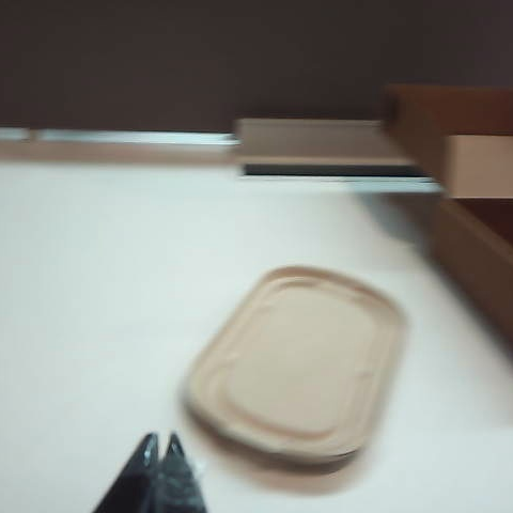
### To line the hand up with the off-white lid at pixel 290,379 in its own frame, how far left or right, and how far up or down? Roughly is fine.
right by 6 centimeters and down by 15 centimeters

